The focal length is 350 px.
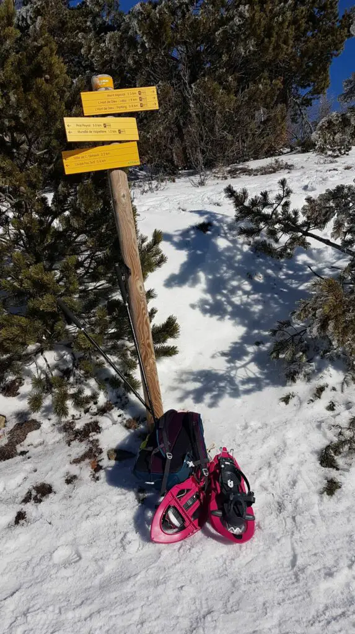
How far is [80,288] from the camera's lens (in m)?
4.05

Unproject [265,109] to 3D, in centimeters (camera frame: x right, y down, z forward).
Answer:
(305, -721, 1201)

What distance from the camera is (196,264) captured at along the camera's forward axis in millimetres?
5840

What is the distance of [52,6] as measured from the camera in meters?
9.01

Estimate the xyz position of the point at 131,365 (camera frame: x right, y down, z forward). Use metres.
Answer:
(-0.55, 0.57, 4.07)

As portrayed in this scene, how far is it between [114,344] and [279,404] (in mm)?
2026

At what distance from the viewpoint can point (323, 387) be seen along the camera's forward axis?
396cm

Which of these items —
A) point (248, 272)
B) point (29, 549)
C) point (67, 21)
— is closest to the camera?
point (29, 549)

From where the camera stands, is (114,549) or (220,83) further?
(220,83)

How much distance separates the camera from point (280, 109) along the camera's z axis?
11992mm

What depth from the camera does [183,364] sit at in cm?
481

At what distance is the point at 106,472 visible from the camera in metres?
3.54

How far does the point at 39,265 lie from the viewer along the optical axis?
313 cm

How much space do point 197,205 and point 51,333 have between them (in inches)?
184

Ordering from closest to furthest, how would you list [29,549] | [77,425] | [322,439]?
[29,549] → [322,439] → [77,425]

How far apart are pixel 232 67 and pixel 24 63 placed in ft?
36.1

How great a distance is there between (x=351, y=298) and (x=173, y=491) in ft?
7.24

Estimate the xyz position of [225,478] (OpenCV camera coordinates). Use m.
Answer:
(0.39, 1.34, 2.86)

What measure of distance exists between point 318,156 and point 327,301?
1010cm

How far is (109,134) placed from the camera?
2932 mm

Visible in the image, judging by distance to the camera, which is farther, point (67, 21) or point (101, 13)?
point (101, 13)

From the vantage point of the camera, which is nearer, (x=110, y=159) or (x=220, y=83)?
(x=110, y=159)

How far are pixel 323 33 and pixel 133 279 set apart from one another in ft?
48.8
